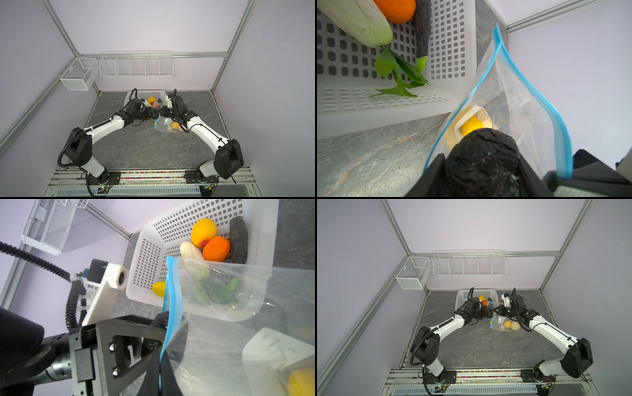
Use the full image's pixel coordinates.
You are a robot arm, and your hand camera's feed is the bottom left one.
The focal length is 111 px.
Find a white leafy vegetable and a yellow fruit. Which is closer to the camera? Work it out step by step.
White leafy vegetable: at (189, 250), depth ~ 30.5 cm
Yellow fruit: at (203, 232), depth ~ 27.4 cm
Comparison: 27.4 < 30.5
Answer: yellow fruit
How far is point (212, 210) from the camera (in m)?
0.27
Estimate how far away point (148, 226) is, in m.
0.39
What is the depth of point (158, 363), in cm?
7.6
